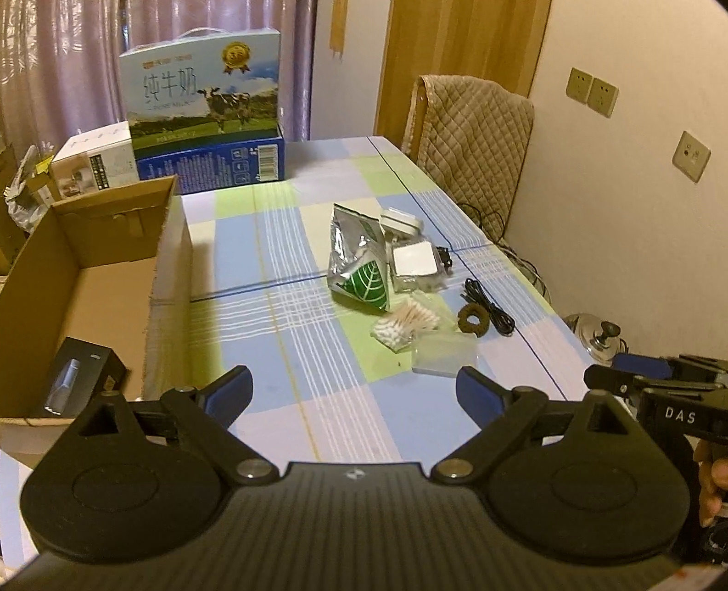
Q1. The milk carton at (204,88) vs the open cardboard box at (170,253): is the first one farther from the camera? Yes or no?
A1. Yes.

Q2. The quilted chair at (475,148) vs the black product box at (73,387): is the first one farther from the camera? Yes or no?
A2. Yes.

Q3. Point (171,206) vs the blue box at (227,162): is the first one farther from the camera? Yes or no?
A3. No.

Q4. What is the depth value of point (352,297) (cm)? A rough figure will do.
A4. 41 cm.

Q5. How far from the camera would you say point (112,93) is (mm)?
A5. 1019 mm.

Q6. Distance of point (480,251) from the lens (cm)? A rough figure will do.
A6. 55 cm.

